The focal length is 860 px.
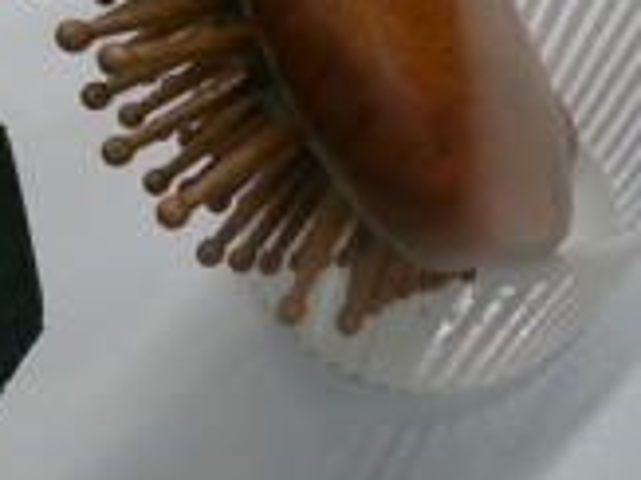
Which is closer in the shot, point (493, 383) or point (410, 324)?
point (410, 324)

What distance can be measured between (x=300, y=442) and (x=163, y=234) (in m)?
0.07

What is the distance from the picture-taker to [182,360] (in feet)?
0.78

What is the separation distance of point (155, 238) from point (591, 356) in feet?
0.45

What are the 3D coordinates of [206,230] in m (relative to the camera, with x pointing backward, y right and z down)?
(-0.260, -0.033, -0.003)

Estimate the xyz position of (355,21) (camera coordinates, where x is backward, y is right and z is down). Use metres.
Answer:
(-0.064, 0.003, -0.016)

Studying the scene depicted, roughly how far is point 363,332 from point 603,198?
112 millimetres

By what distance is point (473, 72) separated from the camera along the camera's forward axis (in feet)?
0.24

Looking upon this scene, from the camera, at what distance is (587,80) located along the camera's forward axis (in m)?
0.26

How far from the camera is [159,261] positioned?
25.3 cm

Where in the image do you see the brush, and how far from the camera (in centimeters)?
(359,1), 6.5 centimeters

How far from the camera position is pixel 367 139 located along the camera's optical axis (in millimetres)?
66

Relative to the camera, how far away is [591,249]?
6.25 inches

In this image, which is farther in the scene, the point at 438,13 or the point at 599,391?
the point at 599,391

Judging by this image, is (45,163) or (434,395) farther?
(45,163)

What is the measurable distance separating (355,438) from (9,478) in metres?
0.09

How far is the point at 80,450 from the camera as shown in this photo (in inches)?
8.75

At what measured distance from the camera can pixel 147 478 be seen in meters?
0.22
